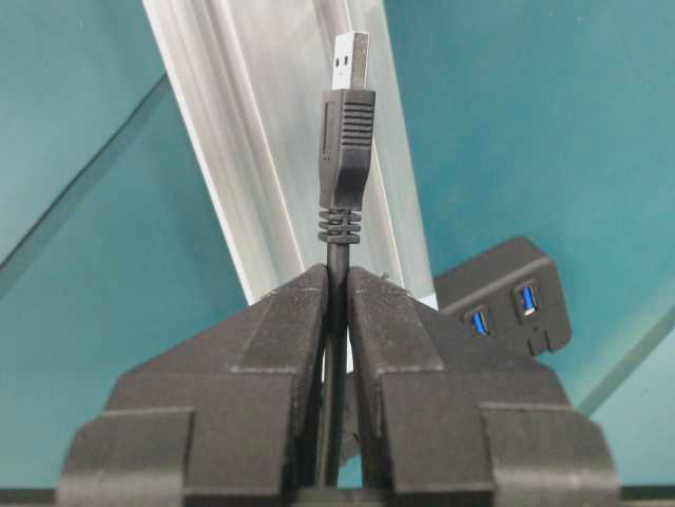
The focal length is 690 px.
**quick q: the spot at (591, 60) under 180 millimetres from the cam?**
Nope

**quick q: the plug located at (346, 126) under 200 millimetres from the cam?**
Yep

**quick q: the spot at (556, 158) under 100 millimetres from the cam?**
Nope

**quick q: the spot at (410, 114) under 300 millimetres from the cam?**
Yep

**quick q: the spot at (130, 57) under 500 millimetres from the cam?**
Yep

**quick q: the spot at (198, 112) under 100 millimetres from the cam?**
Nope

